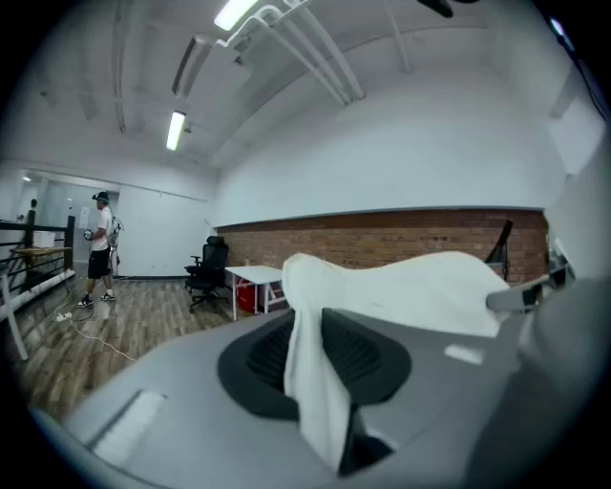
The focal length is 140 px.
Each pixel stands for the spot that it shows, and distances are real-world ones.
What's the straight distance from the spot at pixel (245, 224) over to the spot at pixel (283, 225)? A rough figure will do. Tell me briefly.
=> ~1.1 m
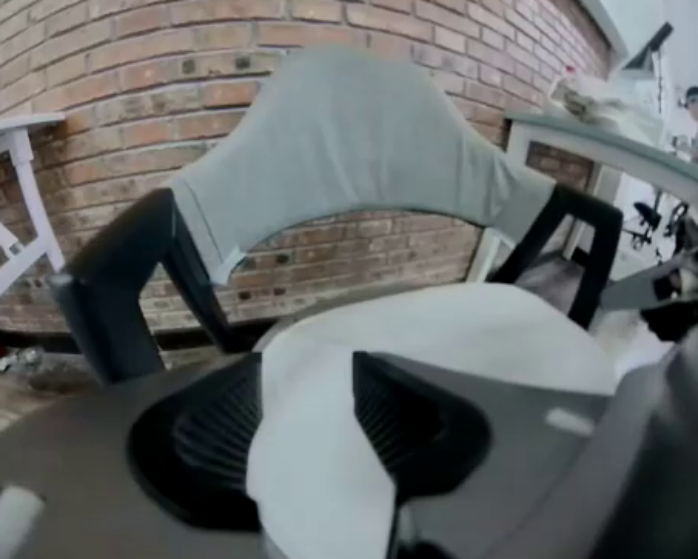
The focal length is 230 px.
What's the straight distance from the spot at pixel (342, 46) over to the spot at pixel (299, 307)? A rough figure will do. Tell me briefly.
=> ~0.7 m
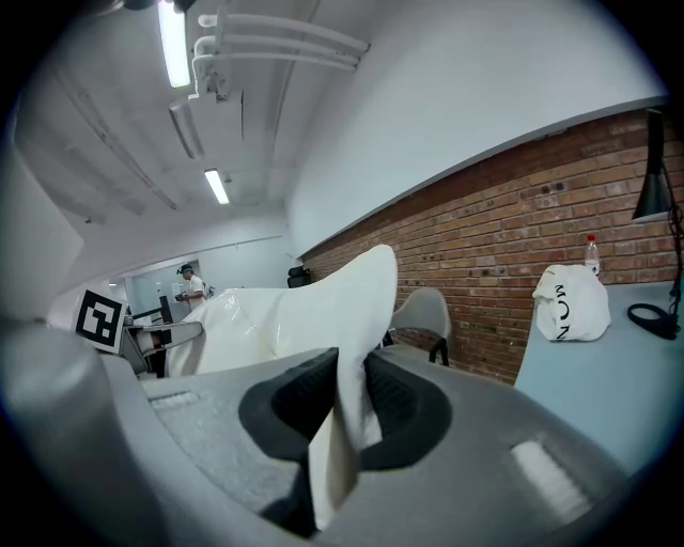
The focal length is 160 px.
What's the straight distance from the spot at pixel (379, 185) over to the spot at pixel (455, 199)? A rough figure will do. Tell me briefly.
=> ~0.6 m
